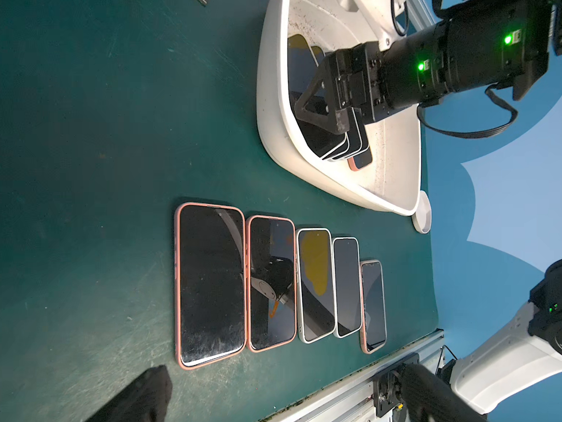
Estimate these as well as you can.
From pixel x=541, y=116, how far is pixel x=85, y=381?
Options: 96.1 cm | 48.8 cm
96.1 cm

Find the depth of pixel x=23, y=414.
Options: 8.0 cm | 15.6 cm
15.6 cm

Estimate how far from the lens pixel x=45, y=87 is.
Options: 9.1 cm | 19.0 cm | 4.3 cm
19.0 cm

Please tell me whether pixel x=443, y=331 or pixel x=184, y=191 is farther from the camera.
Options: pixel x=184, y=191 | pixel x=443, y=331
pixel x=443, y=331

i need the depth for pixel x=541, y=116
Options: 28.3 cm | 60.5 cm
60.5 cm

